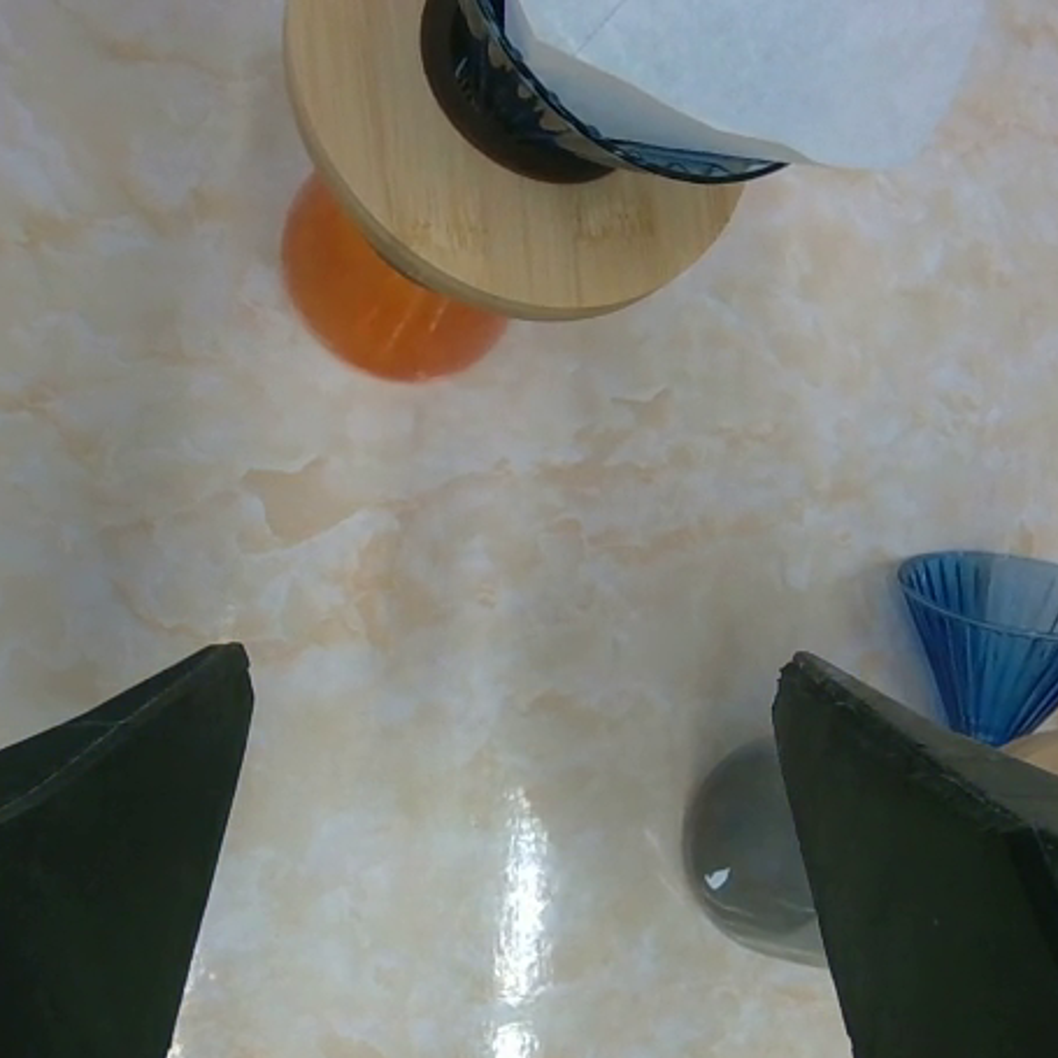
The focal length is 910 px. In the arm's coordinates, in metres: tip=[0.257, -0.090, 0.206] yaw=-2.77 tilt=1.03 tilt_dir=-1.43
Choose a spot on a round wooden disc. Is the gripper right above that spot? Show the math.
Round wooden disc: pixel (517, 245)
Going straight down, the gripper lands at: (322, 671)
Offset right in the picture ≈ 0.020 m
Offset up in the picture ≈ 0.098 m
Picture right, in the arm's axes = (cos(yaw), sin(yaw)) = (cos(-2.77), sin(-2.77)) = (-0.932, -0.363)
Picture up, in the arm's axes = (-sin(yaw), cos(yaw)) = (0.363, -0.932)
Move = offset right · picture right + offset up · picture up = 0.020 · (-0.932, -0.363) + 0.098 · (0.363, -0.932) = (0.017, -0.099) m
Target = tip + move = (0.257, -0.090) + (0.017, -0.099) = (0.274, -0.189) m
Length of the move = √(0.017² + (-0.099)²) = 0.100 m
Lined up (within 0.02 m)? 0.100 ≥ 0.02, so no
